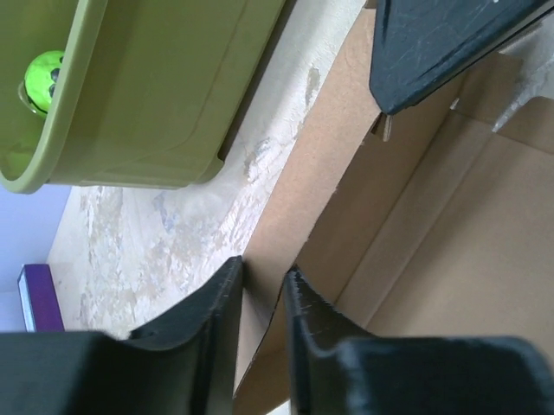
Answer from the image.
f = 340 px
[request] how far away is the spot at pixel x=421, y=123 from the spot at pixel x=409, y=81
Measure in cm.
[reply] Roughly 10.3 cm
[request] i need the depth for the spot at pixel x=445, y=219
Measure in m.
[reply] Roughly 0.220 m
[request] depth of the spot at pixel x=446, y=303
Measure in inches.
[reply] Roughly 8.5 in
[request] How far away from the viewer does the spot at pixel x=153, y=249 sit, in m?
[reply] Roughly 0.423 m
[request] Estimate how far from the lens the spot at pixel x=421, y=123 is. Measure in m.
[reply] Roughly 0.187 m
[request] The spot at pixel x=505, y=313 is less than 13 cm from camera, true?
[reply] No
